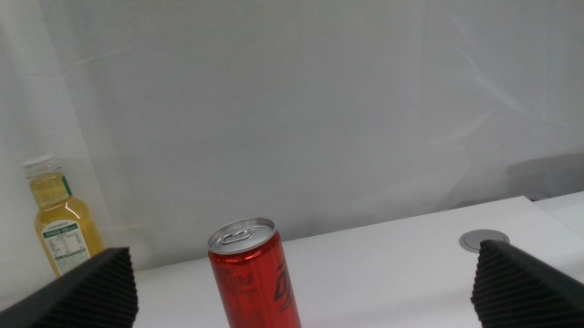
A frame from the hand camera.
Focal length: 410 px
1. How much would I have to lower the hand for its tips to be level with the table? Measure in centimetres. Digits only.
21.3
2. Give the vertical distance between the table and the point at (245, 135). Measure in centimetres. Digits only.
17.0
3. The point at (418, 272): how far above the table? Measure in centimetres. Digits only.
0.0
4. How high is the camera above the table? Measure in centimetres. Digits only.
27.7
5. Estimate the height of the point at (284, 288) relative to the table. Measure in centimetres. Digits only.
10.5
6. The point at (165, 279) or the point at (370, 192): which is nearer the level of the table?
point at (165, 279)
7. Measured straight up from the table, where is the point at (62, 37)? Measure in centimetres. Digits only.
34.5
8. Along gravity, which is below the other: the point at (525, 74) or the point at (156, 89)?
point at (525, 74)
